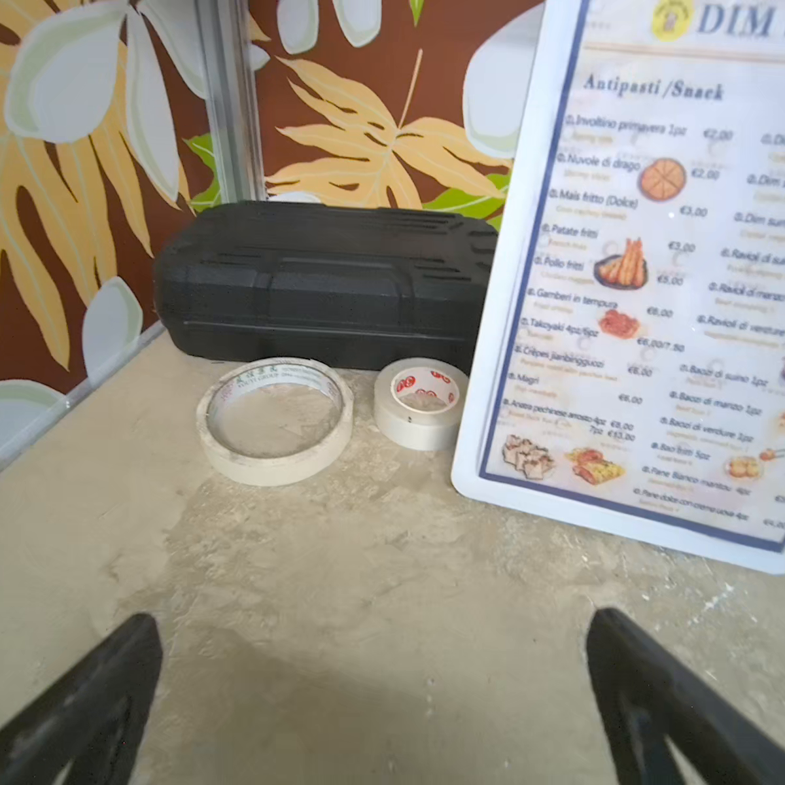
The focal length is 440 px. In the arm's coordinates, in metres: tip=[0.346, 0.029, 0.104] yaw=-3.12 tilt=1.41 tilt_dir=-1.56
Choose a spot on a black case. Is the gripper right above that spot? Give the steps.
Black case: at (343, 287)
Going straight down, the gripper lands at: (360, 780)
Offset right in the picture ~ -0.019 m
Offset up in the picture ~ 0.209 m
Picture right, in the arm's axes = (cos(yaw), sin(yaw)) = (cos(-3.12), sin(-3.12)) = (-1.000, -0.022)
Picture up, in the arm's axes = (-sin(yaw), cos(yaw)) = (0.022, -1.000)
Move = offset right * picture right + offset up * picture up = -0.019 * (-1.000, -0.022) + 0.209 * (0.022, -1.000) = (0.024, -0.209) m
Target = tip + move = (0.346, 0.029) + (0.024, -0.209) = (0.370, -0.180) m
Length of the move = sqrt(0.024**2 + (-0.209)**2) = 0.210 m
Lined up (within 0.02 m)? 0.210 >= 0.02, so no
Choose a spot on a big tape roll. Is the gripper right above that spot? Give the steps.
Big tape roll: at (282, 470)
Going straight down, the gripper lands at: (360, 780)
Offset right in the picture ~ -0.045 m
Offset up in the picture ~ 0.118 m
Picture right, in the arm's axes = (cos(yaw), sin(yaw)) = (cos(-3.12), sin(-3.12)) = (-1.000, -0.022)
Picture up, in the arm's axes = (-sin(yaw), cos(yaw)) = (0.022, -1.000)
Move = offset right * picture right + offset up * picture up = -0.045 * (-1.000, -0.022) + 0.118 * (0.022, -1.000) = (0.048, -0.117) m
Target = tip + move = (0.346, 0.029) + (0.048, -0.117) = (0.394, -0.088) m
Length of the move = sqrt(0.048**2 + (-0.117)**2) = 0.126 m
Lined up (within 0.02 m)? 0.126 >= 0.02, so no
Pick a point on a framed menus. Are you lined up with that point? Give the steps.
Framed menus: at (757, 200)
Going straight down, the gripper lands at: (360, 780)
Offset right in the picture ~ 0.138 m
Offset up in the picture ~ 0.122 m
Picture right, in the arm's axes = (cos(yaw), sin(yaw)) = (cos(-3.12), sin(-3.12)) = (-1.000, -0.022)
Picture up, in the arm's axes = (-sin(yaw), cos(yaw)) = (0.022, -1.000)
Move = offset right * picture right + offset up * picture up = 0.138 * (-1.000, -0.022) + 0.122 * (0.022, -1.000) = (-0.135, -0.125) m
Target = tip + move = (0.346, 0.029) + (-0.135, -0.125) = (0.211, -0.096) m
Length of the move = sqrt((-0.135)**2 + (-0.125)**2) = 0.184 m
Lined up (within 0.02 m)? 0.184 >= 0.02, so no
